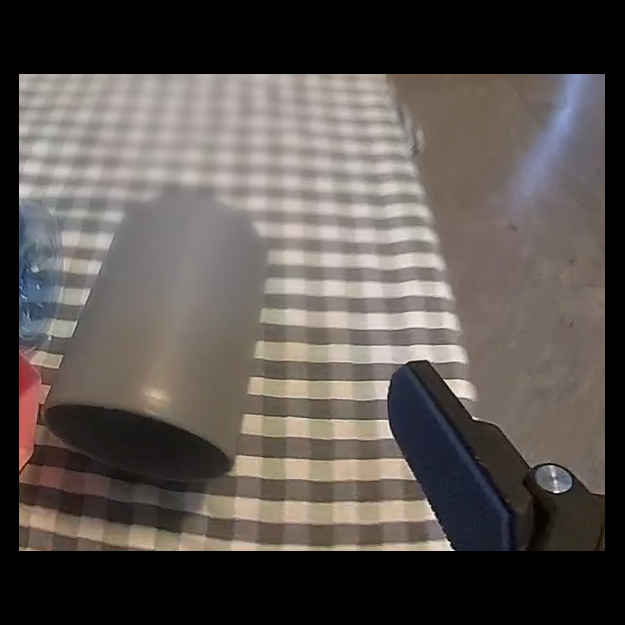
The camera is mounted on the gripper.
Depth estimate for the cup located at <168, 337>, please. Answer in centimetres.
Roughly 17.4 cm.
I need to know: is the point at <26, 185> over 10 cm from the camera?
Yes.
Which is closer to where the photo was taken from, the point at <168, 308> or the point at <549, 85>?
The point at <168, 308>.
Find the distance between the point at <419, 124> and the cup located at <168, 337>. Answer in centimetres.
Roughly 115.6 cm.
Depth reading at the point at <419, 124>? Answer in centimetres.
Roughly 120.2 cm.
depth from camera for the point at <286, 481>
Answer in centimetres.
Roughly 22.1 cm.
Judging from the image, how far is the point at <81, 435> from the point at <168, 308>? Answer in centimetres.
Roughly 6.2 cm.
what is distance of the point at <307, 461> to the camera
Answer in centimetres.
Roughly 22.6 cm.
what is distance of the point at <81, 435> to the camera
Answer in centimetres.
Roughly 18.9 cm.
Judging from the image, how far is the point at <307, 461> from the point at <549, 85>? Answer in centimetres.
Roughly 154.9 cm.
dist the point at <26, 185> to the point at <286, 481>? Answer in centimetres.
Roughly 22.5 cm.
